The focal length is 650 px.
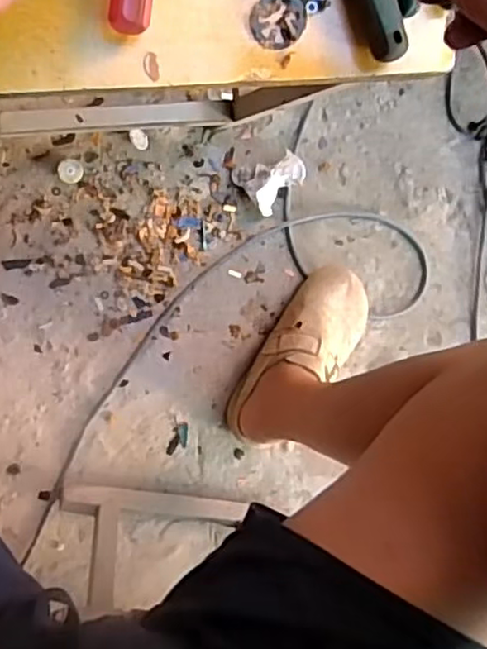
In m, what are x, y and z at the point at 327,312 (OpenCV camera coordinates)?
(0.101, -0.017, 0.816)

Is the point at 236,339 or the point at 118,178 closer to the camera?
the point at 118,178

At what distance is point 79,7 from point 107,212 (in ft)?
1.44

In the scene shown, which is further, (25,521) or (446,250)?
(446,250)

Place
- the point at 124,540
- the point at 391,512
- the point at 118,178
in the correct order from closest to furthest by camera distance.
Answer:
the point at 391,512 < the point at 118,178 < the point at 124,540

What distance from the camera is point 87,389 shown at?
0.79 m

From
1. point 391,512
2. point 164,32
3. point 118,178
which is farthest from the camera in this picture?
point 118,178

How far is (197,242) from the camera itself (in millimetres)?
814

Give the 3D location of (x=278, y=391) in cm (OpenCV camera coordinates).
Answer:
(3.6, 7.2, 74.5)

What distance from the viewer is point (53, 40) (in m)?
0.33

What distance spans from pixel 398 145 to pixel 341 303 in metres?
0.24

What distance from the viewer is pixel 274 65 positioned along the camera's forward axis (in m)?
0.38

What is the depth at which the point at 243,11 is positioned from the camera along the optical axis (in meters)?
0.36

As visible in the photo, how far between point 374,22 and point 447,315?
611mm

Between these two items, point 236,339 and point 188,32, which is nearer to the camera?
point 188,32

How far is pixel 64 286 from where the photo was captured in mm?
766

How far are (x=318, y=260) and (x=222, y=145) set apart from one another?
199mm

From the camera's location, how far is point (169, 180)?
790 millimetres

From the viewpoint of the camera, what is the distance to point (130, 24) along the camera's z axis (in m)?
0.32

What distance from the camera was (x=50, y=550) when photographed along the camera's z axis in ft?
2.64

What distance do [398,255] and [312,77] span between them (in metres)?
0.54

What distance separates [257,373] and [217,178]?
0.25 metres

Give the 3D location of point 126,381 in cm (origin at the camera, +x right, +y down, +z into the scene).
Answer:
(-14.4, 6.9, 80.3)
